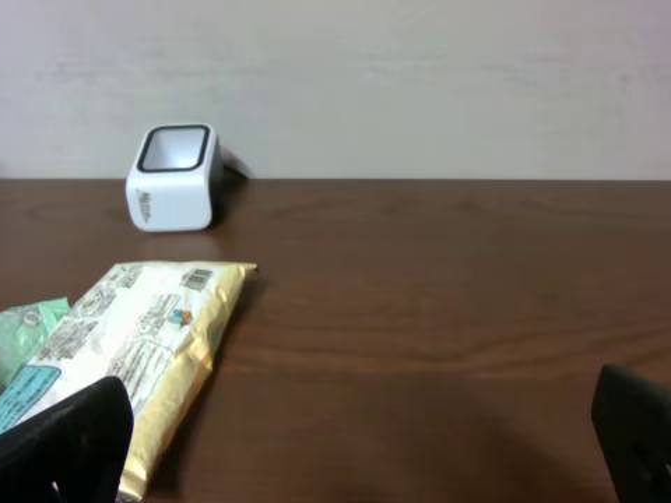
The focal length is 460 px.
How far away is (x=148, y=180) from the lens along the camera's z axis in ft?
1.570

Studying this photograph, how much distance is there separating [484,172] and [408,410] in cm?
38.7

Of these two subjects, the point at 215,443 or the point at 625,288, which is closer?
the point at 215,443

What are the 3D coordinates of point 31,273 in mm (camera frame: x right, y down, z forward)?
(-298, 21, 454)

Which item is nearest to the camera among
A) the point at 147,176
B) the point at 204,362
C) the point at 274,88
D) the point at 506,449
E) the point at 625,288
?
the point at 506,449

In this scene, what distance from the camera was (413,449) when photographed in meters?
0.265

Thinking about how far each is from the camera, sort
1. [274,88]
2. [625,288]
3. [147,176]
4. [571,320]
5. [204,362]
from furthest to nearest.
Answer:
[274,88], [147,176], [625,288], [571,320], [204,362]

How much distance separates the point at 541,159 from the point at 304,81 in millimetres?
313

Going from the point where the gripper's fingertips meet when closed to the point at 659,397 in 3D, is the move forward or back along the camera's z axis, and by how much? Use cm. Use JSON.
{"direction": "back", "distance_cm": 2.1}

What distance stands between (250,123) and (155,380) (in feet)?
1.271

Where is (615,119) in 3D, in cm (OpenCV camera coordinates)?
(33.8, -15.9, 52.8)

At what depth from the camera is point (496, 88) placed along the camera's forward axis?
0.523 m

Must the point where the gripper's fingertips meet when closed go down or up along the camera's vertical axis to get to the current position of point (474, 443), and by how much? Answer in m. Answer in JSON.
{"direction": "down", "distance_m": 0.080}

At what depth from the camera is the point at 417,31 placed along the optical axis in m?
0.498

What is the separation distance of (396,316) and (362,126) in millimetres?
290

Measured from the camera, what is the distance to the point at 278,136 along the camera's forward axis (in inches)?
23.07

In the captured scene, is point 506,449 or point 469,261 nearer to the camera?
point 506,449

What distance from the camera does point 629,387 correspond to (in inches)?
3.18

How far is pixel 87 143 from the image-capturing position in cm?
62.1

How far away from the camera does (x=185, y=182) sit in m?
0.477

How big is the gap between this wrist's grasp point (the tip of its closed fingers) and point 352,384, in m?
0.222

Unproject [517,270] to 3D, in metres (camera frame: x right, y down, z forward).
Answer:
(0.170, 0.017, 0.413)

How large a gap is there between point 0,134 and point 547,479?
0.745 m

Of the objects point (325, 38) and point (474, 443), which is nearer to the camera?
point (474, 443)

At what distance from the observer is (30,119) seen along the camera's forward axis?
2.004 ft

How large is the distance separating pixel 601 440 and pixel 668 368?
0.281 metres

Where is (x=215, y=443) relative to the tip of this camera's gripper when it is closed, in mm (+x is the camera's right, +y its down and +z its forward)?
(-76, 82, 182)
